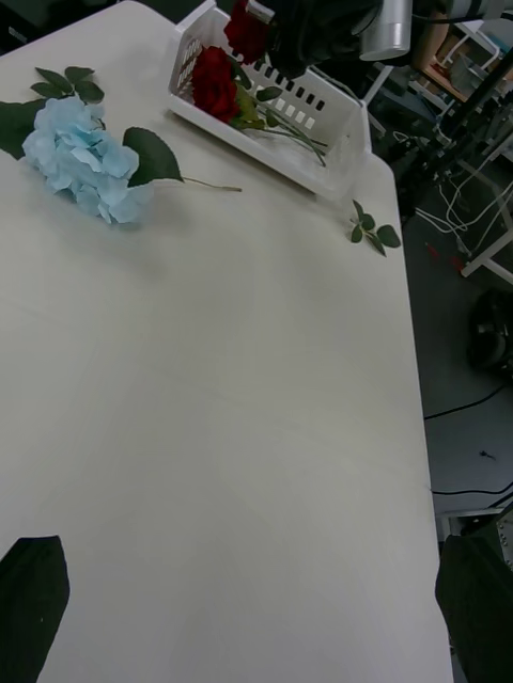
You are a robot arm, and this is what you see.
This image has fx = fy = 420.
What length does the red rose at x=213, y=86 have? I'd guess 0.128 meters.
Quick one: depth of the blue hydrangea at x=74, y=145? Looks like 0.442 meters.
Does the red rose at x=213, y=86 or the white slotted box at x=344, y=129 sit farther from the camera? It's the white slotted box.
